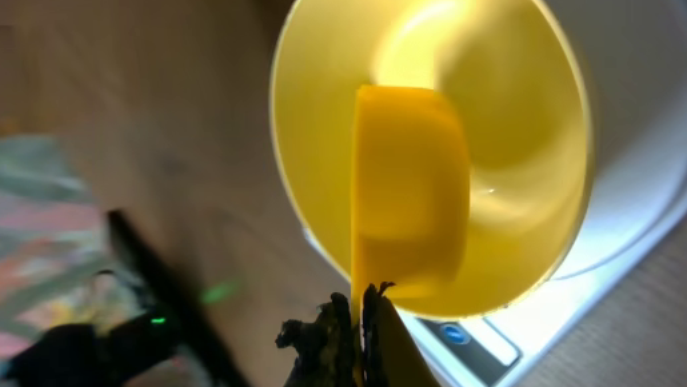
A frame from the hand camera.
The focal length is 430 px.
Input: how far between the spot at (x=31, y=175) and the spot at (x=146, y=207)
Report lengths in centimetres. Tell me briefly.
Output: A string stretched from the spot at (x=31, y=175) to the spot at (x=146, y=207) would measure 52.5 cm.
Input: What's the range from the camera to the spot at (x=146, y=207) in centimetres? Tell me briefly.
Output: From the lens, the spot at (x=146, y=207) is about 54.2 cm away.
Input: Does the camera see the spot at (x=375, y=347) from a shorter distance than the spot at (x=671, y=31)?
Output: yes
